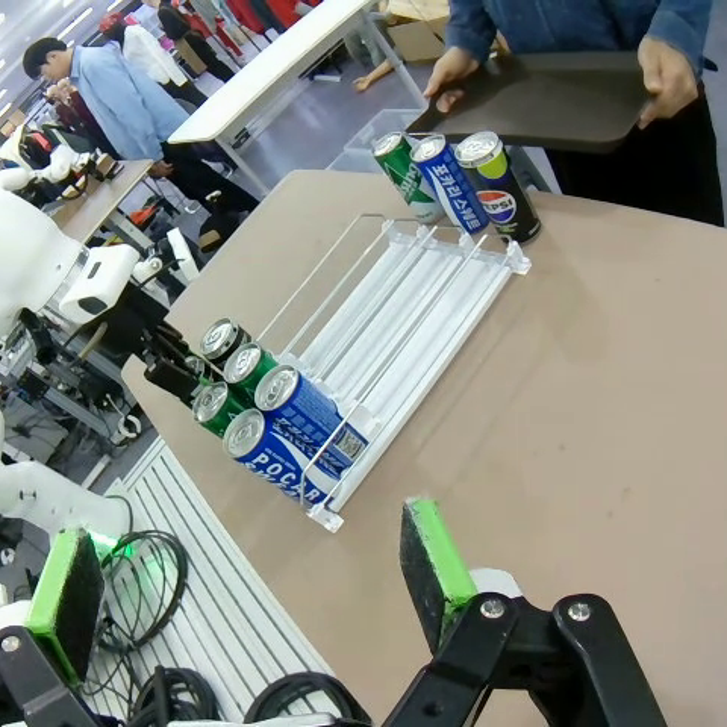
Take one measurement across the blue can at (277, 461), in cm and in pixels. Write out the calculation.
Real size ≈ 4.3 cm
Edge pixels: (263, 477), (292, 445)
Apparent size = √((292 - 263)² + (477 - 445)²) = 43 px
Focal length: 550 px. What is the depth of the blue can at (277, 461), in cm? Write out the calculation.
Depth = focal length · real size / apparent size = 550 · 4.3 / 43 = 55.0 cm
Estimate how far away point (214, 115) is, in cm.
200.1
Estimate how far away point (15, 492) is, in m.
0.888
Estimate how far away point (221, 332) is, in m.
0.641
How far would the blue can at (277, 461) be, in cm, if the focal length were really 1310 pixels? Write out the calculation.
Depth = focal length · real size / apparent size = 1310 · 4.3 / 43 = 131.0 cm
